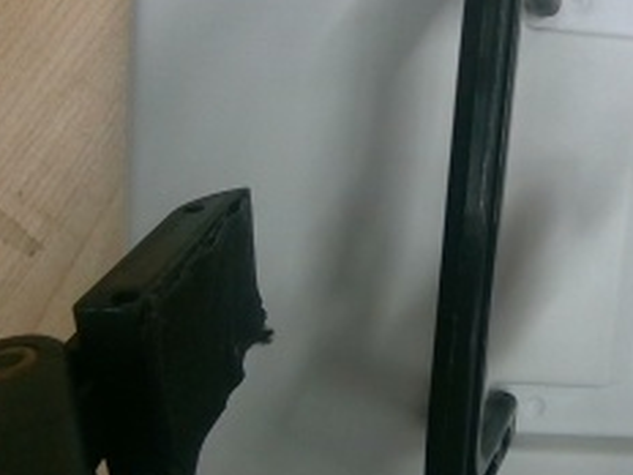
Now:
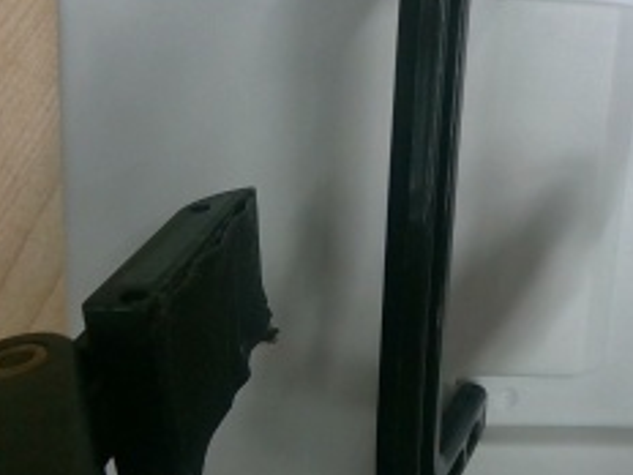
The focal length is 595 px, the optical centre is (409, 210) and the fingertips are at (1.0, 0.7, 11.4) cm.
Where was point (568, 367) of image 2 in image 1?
[593, 378]
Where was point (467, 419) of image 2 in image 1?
[500, 424]
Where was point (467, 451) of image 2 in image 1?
[500, 455]
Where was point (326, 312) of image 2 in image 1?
[360, 315]
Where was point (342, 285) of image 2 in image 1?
[380, 293]
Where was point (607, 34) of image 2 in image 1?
out of view
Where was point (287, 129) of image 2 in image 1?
[339, 143]
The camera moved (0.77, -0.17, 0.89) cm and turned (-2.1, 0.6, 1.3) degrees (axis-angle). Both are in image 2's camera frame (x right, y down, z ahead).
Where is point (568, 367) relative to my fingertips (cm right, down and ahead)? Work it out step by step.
Same point in image 1: (593, 378)
Lens distortion: small
Without the rotation = (593, 378) rotated by (2.1, -0.6, -1.3) degrees = (588, 350)
Disparity in x = 588 - 568 = 20 px
Pixels from centre = 588 - 409 = 179 px
Depth = (focal length × move right - pixels from centre × move ahead) / disparity = (595 × 0.77 - 179 × 0.89) / 20 = (458.15 - 159.31) / 20 = 298.84 / 20 = 14.9 cm
Right of the camera = (x - centre x) × depth / focal length = (568 - 409) × 14.9 / 595 = 4.0 cm
Down from the camera = (y - centre y) × depth / focal length = (367 - 210) × 14.9 / 595 = 3.9 cm
From the fingertips = (right, down, depth) - fingertips = (4.0, 3.9, 14.9) - (1.0, 0.7, 11.4) = (3.0, 3.2, 3.5) cm
Between the fingers? no
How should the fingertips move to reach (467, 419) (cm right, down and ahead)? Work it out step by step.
Same point in image 1: (500, 424)
Lens distortion: small
Without the rotation = (500, 424) rotated by (2.1, -0.6, -1.3) degrees = (497, 397)
Disparity in x = 497 - 467 = 30 px
Pixels from centre = 497 - 409 = 88 px
Depth = (focal length × move right - pixels from centre × move ahead) / disparity = (595 × 0.77 - 88 × 0.89) / 30 = (458.15 - 78.32) / 30 = 379.83 / 30 = 12.7 cm
Right of the camera = (x - centre x) × depth / focal length = (467 - 409) × 12.7 / 595 = 1.2 cm
Down from the camera = (y - centre y) × depth / focal length = (419 - 210) × 12.7 / 595 = 4.5 cm
From the fingertips = (right, down, depth) - fingertips = (1.2, 4.5, 12.7) - (1.0, 0.7, 11.4) = (0.2, 3.8, 1.3) cm
Between the fingers? no
